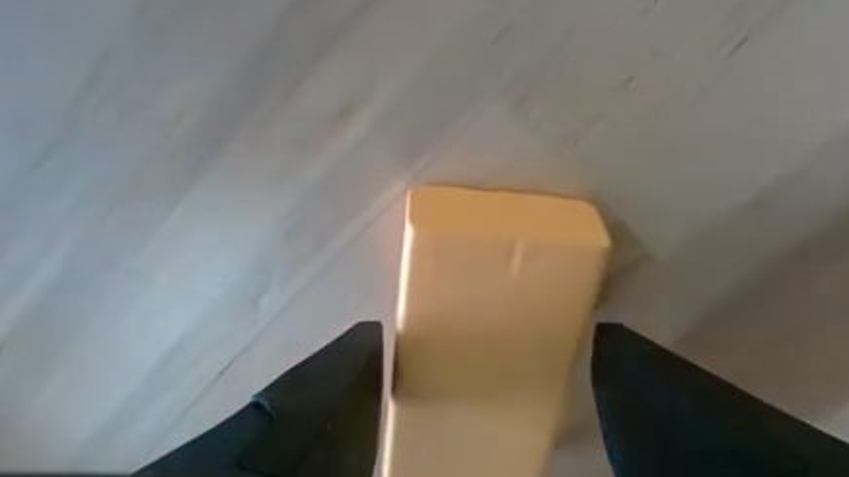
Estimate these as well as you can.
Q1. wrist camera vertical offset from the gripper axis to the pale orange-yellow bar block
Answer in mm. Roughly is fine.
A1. up by 10 mm

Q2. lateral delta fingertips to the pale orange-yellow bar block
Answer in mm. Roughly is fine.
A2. left by 2 mm

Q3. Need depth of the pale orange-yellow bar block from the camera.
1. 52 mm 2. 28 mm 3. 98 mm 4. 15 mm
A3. 3

